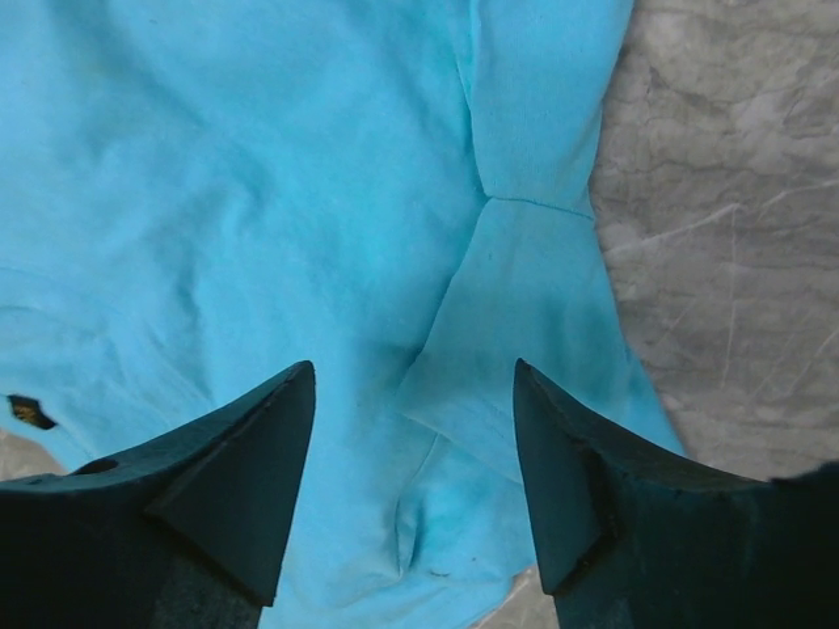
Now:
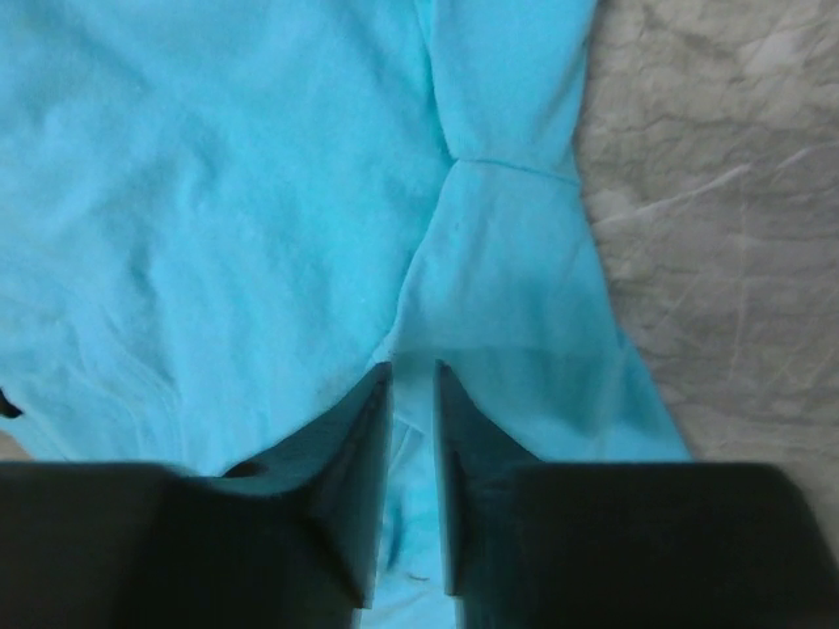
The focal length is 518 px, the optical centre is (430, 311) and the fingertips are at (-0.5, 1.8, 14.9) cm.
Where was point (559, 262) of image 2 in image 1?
[576, 287]
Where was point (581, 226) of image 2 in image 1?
[595, 254]
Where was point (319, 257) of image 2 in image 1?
[358, 282]
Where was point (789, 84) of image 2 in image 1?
[772, 137]
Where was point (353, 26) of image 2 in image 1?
[403, 81]
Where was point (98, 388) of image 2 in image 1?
[136, 400]
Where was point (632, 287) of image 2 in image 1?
[637, 308]
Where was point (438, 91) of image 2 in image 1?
[476, 138]
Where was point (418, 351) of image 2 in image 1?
[450, 366]
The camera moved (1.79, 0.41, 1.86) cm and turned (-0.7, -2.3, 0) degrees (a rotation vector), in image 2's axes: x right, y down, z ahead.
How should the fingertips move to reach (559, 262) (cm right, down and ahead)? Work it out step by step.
In image 1: (576, 287)
Lens distortion: small
Without the rotation = (576, 287) rotated by (0.7, 2.3, 0) degrees = (599, 280)
Disparity in x = 599 − 559 = 40 px
Pixels from centre = 599 − 430 = 169 px
Depth = (focal length × move right − pixels from centre × move ahead) / disparity = (518 × 1.79 − 169 × 1.86) / 40 = (927.22 − 314.34) / 40 = 612.88 / 40 = 15.3 cm
Right of the camera = (x − centre x) × depth / focal length = (559 − 430) × 15.3 / 518 = 3.8 cm
Down from the camera = (y − centre y) × depth / focal length = (262 − 311) × 15.3 / 518 = -1.4 cm
From the fingertips = (right, down, depth) − fingertips = (3.8, -1.4, 15.3) − (-0.5, 1.8, 14.9) = (4.3, -3.2, 0.4) cm
If I closed now, would that point be between the fingertips? no
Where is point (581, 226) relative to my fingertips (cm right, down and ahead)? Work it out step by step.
In image 1: (595, 254)
Lens distortion: small
Without the rotation = (595, 254) rotated by (0.7, 2.3, 0) degrees = (618, 247)
Disparity in x = 618 − 581 = 37 px
Pixels from centre = 618 − 430 = 188 px
Depth = (focal length × move right − pixels from centre × move ahead) / disparity = (518 × 1.79 − 188 × 1.86) / 37 = (927.22 − 349.68) / 37 = 577.54 / 37 = 15.6 cm
Right of the camera = (x − centre x) × depth / focal length = (581 − 430) × 15.6 / 518 = 4.5 cm
Down from the camera = (y − centre y) × depth / focal length = (226 − 311) × 15.6 / 518 = -2.6 cm
From the fingertips = (right, down, depth) − fingertips = (4.5, -2.6, 15.6) − (-0.5, 1.8, 14.9) = (5.0, -4.4, 0.7) cm
If I closed now, would that point be between the fingertips? no
